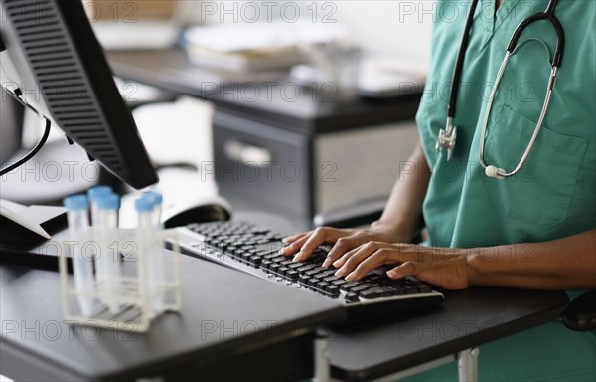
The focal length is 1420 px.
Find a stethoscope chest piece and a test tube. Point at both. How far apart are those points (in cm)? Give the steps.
Stethoscope chest piece: at (447, 139), depth: about 200.9 cm
Test tube: at (76, 251), depth: about 160.7 cm
Difference in the image plane: about 48.4 cm
Depth difference = 200.9 - 160.7 = 40.2 cm
Straight-line distance = sqrt(difference in the image plane^2 + depth difference^2) = sqrt(48.4^2 + 40.2^2) = 62.9 cm
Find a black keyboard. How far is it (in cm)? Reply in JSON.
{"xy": [304, 274], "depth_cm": 179.7}
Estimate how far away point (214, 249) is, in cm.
190.3
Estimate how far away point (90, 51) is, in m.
1.642
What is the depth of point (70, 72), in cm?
165.1
